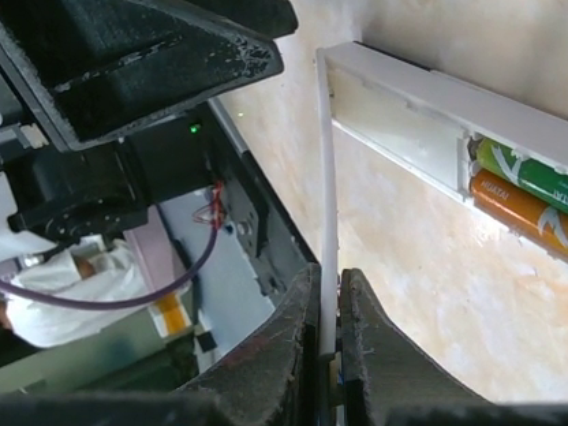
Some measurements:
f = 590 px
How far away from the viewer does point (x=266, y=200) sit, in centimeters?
43.8
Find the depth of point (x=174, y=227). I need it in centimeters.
89.4
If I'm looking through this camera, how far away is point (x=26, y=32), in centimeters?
20.3
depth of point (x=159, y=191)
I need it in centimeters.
48.0
